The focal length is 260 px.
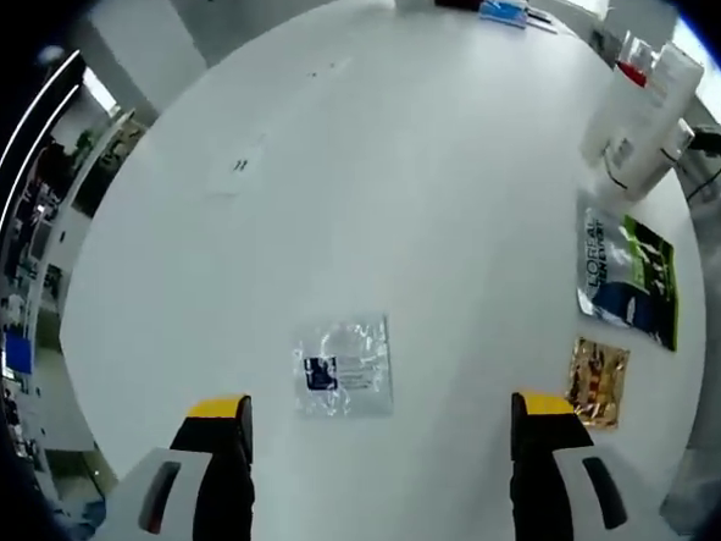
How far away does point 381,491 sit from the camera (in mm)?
120

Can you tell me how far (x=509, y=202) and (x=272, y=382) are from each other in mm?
221

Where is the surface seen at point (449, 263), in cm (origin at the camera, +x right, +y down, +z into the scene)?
(5.9, -0.5, 16.6)

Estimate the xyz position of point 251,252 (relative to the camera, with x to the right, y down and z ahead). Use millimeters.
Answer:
(-90, -16, 201)

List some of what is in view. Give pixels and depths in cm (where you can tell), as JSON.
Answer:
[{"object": "small gold sachet", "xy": [599, 381]}, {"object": "green-and-black pouch", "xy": [628, 275]}, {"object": "white round table", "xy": [422, 170], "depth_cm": 19.8}, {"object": "small clear sachet", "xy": [344, 366]}]

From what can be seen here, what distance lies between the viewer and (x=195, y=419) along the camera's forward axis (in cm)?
7.0

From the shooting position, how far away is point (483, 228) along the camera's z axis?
0.170m

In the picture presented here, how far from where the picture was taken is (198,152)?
0.965 ft

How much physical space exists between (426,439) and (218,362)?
0.161 m

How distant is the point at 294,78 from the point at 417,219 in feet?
1.092

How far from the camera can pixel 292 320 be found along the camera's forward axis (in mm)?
173

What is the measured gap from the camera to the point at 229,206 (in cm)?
22.8

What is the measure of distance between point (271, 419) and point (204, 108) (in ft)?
1.783

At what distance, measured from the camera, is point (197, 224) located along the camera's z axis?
232 mm

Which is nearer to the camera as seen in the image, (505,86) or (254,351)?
(254,351)

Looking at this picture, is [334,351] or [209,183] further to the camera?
[209,183]

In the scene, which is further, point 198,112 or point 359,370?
point 198,112

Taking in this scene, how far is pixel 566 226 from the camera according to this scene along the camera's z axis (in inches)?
6.17
